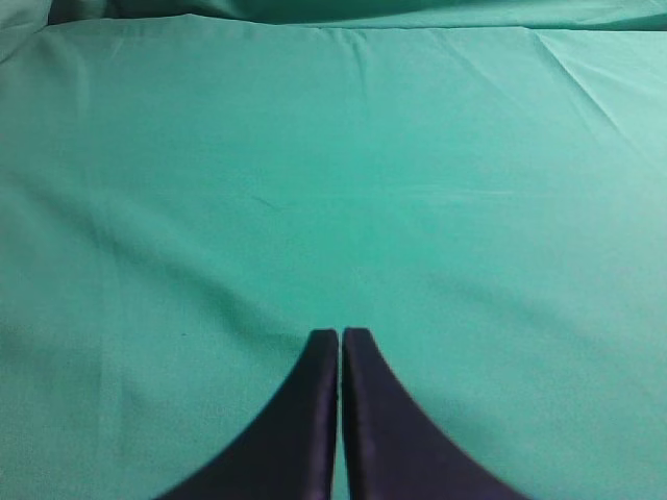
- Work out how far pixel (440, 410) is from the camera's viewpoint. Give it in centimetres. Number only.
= 24.4
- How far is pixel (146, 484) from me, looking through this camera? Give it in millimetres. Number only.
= 223
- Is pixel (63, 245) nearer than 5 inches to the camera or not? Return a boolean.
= False
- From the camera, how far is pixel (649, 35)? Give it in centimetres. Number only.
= 56.0
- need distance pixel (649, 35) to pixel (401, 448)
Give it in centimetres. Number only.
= 64.0
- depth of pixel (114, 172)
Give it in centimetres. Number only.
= 35.5
